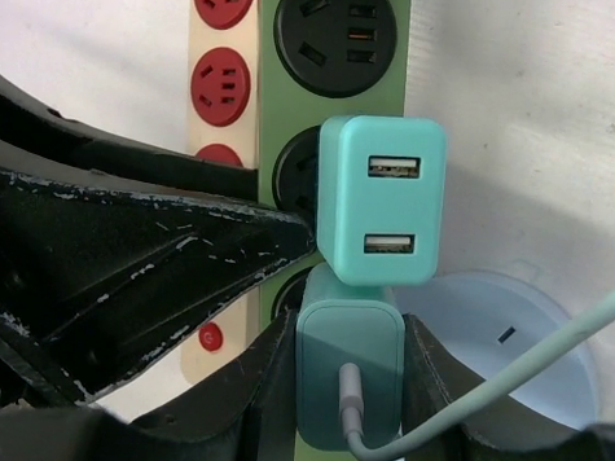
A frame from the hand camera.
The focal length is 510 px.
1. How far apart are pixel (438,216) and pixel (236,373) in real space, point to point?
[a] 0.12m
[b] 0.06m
b
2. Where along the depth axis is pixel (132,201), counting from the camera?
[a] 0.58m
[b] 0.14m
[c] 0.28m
b
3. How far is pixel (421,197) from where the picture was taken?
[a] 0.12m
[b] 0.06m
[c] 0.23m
a
